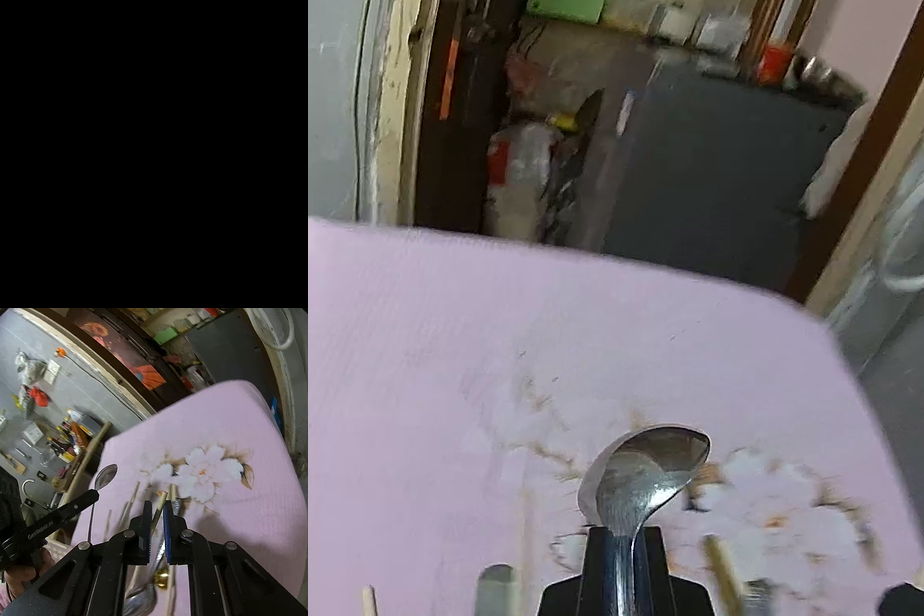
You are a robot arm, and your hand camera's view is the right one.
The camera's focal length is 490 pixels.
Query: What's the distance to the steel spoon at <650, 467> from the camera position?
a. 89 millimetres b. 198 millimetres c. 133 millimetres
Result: c
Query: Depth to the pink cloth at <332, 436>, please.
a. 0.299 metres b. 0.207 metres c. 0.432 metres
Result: b
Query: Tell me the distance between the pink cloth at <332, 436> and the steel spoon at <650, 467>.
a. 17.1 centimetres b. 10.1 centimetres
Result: a
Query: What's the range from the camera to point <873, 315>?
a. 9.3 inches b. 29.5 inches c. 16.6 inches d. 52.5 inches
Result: b
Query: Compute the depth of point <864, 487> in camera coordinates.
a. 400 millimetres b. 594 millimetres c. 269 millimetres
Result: c
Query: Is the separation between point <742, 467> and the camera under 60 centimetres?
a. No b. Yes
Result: b
